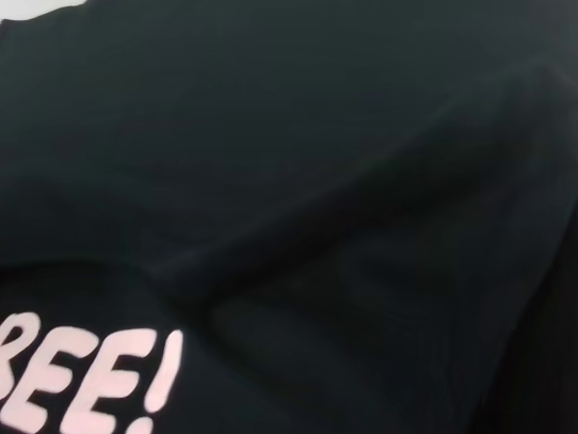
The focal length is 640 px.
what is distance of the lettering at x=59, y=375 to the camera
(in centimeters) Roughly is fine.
31 cm
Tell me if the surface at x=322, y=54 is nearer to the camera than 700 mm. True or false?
True
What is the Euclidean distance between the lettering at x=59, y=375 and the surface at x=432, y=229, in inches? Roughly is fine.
8 in
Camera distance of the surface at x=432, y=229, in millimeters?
295 mm
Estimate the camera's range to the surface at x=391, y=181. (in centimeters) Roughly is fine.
31 cm
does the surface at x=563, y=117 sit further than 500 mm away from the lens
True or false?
False
